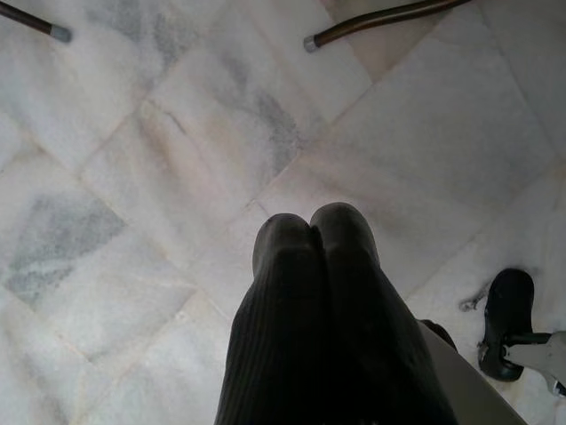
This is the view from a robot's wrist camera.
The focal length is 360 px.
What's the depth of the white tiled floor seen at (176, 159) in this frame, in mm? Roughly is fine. 673
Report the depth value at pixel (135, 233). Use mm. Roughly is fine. 678
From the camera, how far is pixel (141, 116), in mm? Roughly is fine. 678
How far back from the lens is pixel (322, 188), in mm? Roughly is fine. 658
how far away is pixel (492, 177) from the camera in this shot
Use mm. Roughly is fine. 642
